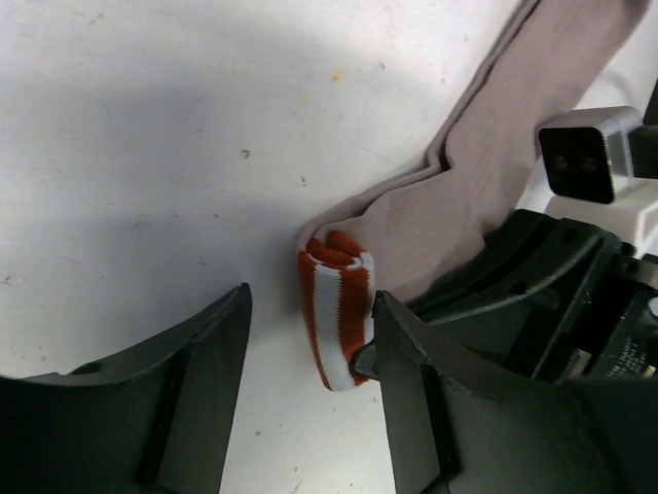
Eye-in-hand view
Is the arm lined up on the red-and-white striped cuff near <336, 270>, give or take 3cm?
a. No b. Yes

b.

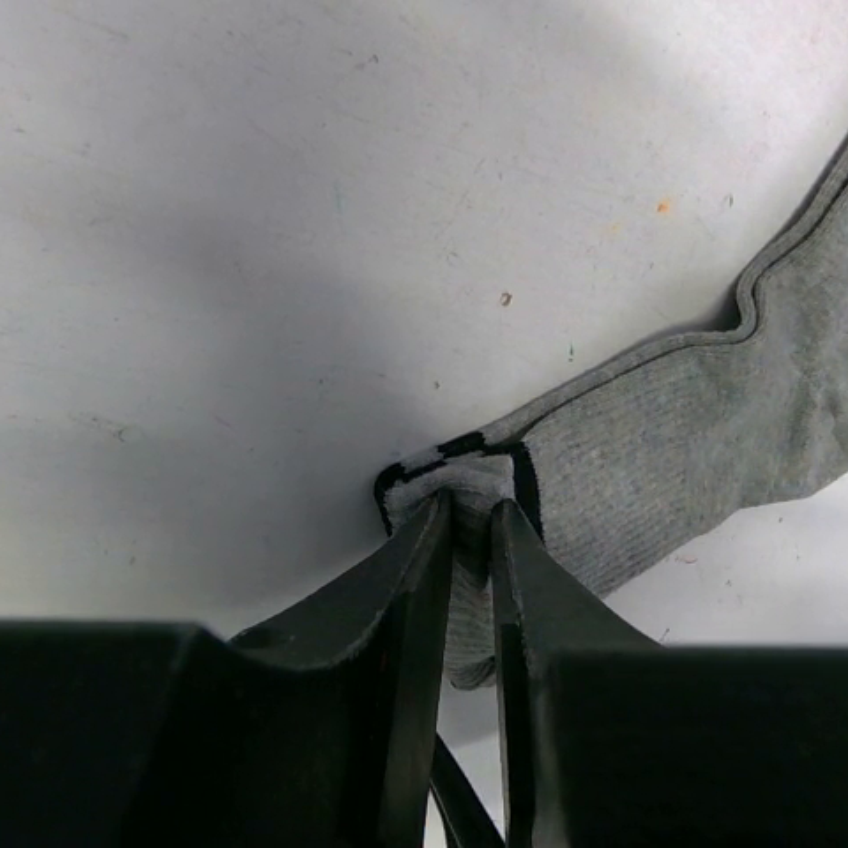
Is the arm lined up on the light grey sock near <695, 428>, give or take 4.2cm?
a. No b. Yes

a.

